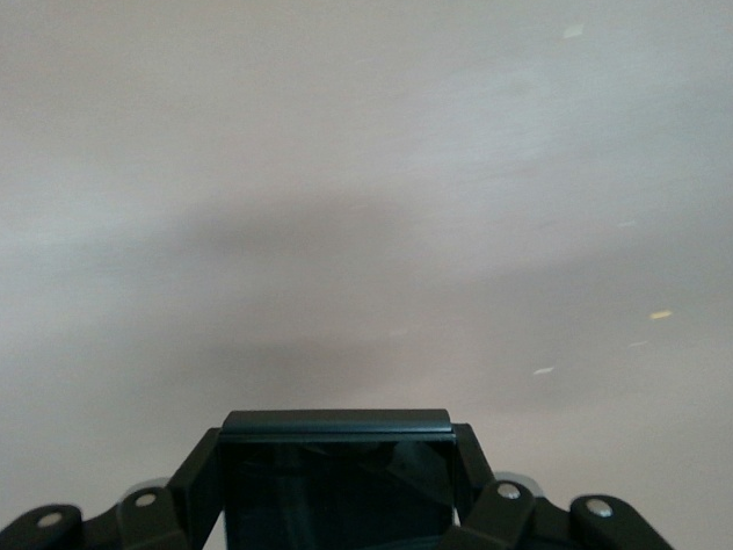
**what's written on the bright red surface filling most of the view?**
the surface is grey, and there's no writing visible on it

**Please determine how far apart the spot at pixel (7, 283) and the spot at pixel (538, 311) are. Report lengths in millimeters.**
348 mm

**How far does the spot at pixel (7, 283) lie from the point of view of this shot, in millimeters?**
294 mm

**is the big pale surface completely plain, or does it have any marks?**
it's mostly plain with soft shadows, plus a few small pale and yellowish flecks toward the right.

**how far between the spot at pixel (610, 404) and the spot seen at (335, 484)
Report lengths in millimeters.**
243 mm

**Of the spot seen at (335, 484) and the spot at pixel (610, 404), which has the smaller depth?**
The spot seen at (335, 484)

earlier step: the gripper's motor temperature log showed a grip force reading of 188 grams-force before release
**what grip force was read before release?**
188 grams-force

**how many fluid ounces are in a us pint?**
16 fluid ounces

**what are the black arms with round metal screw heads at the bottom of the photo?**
they look like parts of the gripper the camera is mounted on.

